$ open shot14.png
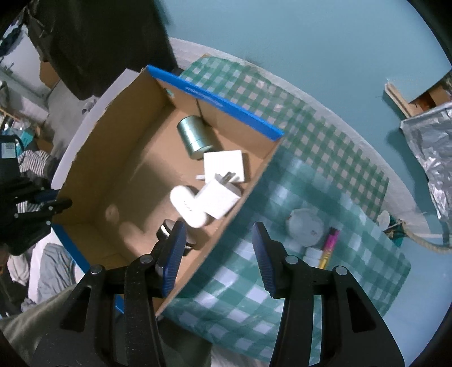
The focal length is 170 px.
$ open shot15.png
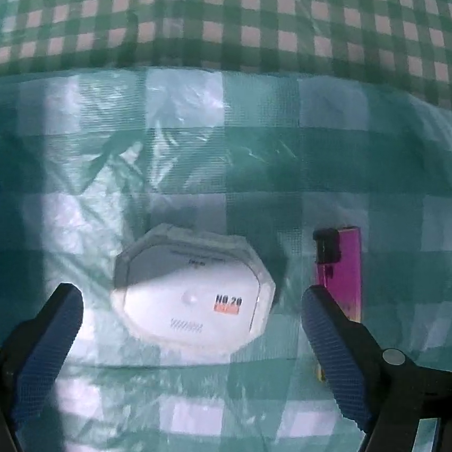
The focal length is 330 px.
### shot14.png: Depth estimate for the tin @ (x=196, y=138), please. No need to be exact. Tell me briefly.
The range from the camera to the tin @ (x=196, y=138) is 0.26 m.

